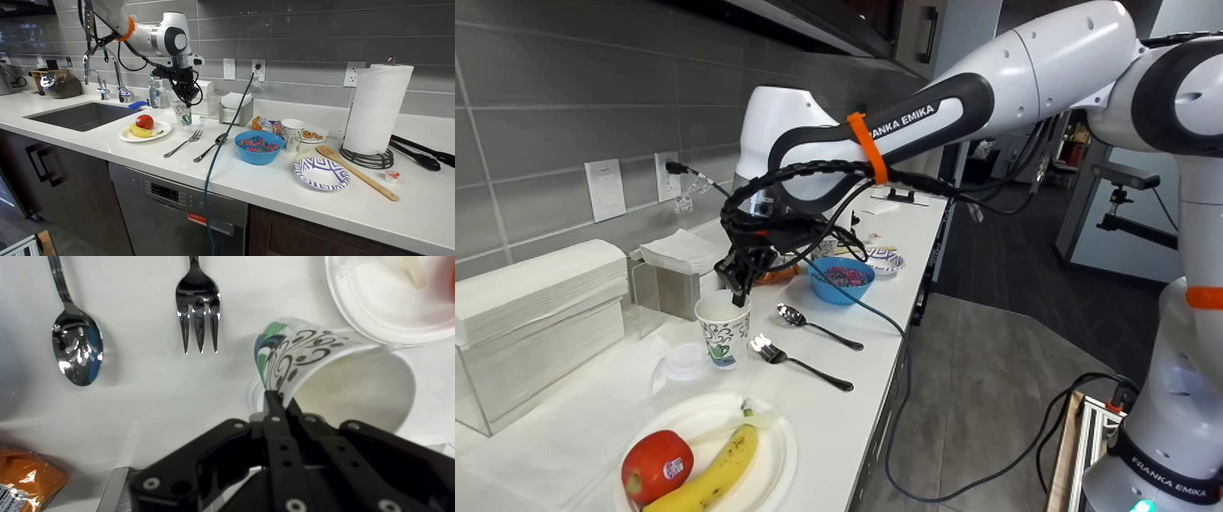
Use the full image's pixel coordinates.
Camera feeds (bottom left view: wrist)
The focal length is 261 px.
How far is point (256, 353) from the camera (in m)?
0.232
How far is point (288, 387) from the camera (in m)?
0.150
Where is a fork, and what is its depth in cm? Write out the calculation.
Pixel: (198, 293)
Opposite edges: (176, 305), (219, 304)
Size in the image = sqrt((219 - 176)**2 + (305 - 304)**2) = 43 px
Physical size ~ 4.1 cm
Distance from the camera = focal length * physical size / size in the image = 261 * 4.1 / 43 = 24.9 cm
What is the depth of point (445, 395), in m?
0.340
